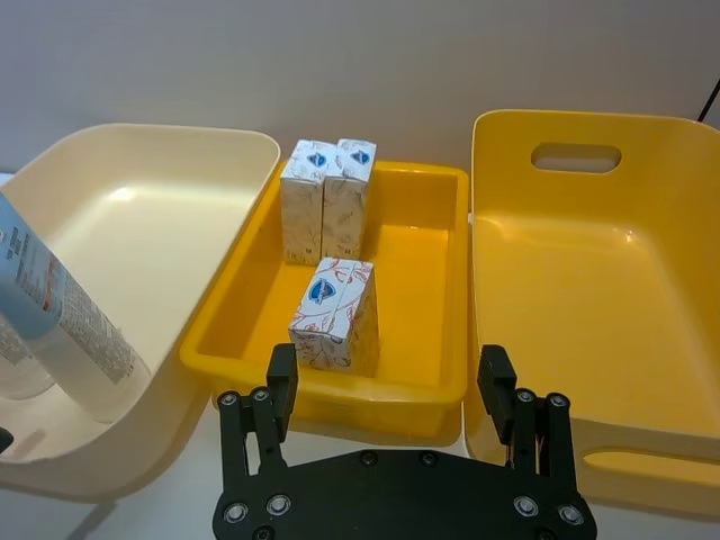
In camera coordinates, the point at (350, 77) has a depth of 40 centimetres.
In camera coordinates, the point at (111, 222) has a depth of 48 centimetres.
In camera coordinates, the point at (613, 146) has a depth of 40 centimetres.
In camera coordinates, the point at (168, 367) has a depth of 27 centimetres.
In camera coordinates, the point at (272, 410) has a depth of 14 centimetres.
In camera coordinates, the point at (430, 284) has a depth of 41 centimetres.
